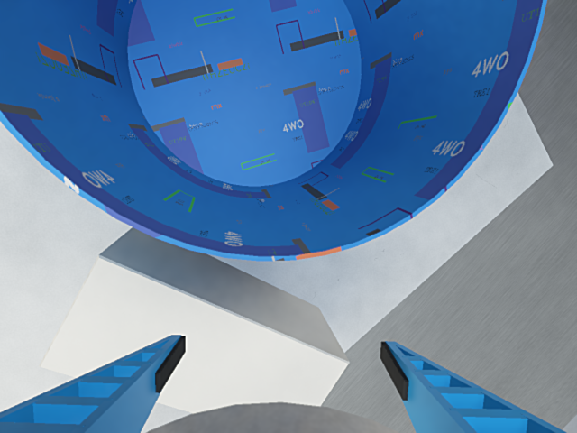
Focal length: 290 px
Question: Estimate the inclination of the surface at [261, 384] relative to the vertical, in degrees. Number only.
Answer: 90

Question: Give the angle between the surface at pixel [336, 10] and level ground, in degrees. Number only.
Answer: 0

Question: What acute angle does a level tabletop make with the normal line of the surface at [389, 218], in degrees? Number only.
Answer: 2

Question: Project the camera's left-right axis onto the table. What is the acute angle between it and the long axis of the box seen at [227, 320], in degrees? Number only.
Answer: 32

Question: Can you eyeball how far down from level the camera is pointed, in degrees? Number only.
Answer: 73

